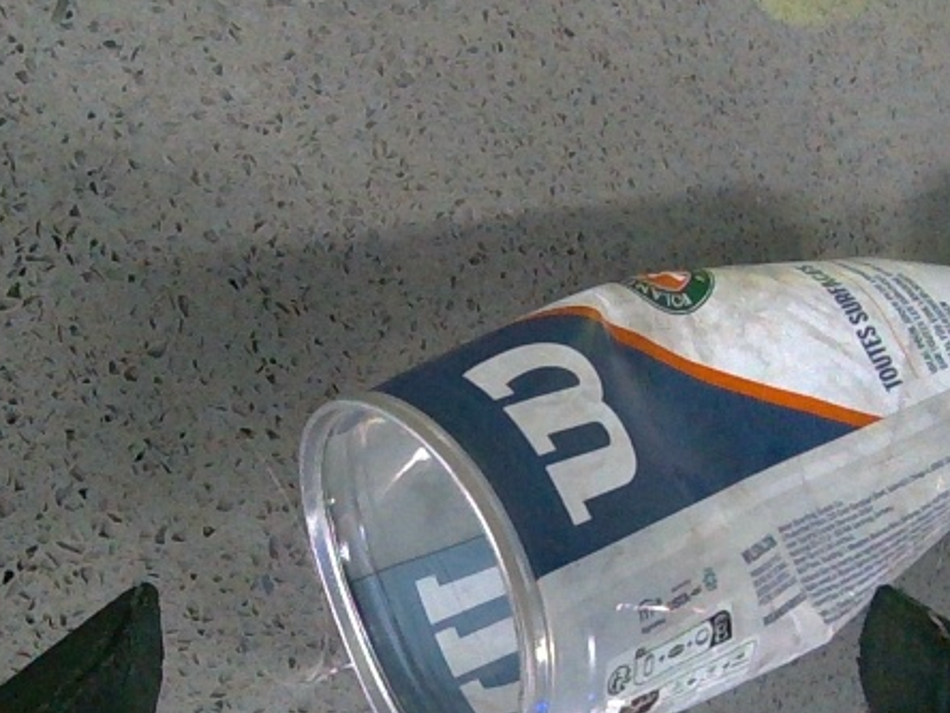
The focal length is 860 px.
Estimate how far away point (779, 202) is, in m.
0.285
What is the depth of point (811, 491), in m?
0.161
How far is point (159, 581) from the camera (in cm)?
17.3
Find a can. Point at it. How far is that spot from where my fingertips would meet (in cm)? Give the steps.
Where the fingertips would meet: at (499, 623), depth ≈ 10.2 cm
Can: at (632, 499), depth ≈ 13.7 cm
Forward = object depth - fingertip depth = 13.7 - 10.2 = 3.5 cm
Right of the fingertips ≈ 2.5 cm
Down from the fingertips ≈ -1.2 cm
Distance = sqrt(forward^2 + right^2 + down^2) = sqrt(3.5^2 + 2.5^2 + (-1.2)^2) = 4.5 cm
